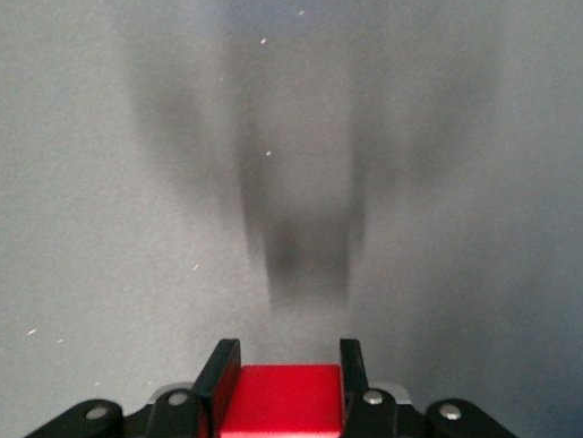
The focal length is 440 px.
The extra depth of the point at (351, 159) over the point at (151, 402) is 6 cm.
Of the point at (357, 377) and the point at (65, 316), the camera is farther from the point at (65, 316).
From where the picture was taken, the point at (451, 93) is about 18 cm away.
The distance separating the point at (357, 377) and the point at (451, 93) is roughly 12 cm.
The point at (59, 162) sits 17 cm from the camera.
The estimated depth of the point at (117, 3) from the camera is 16 cm.
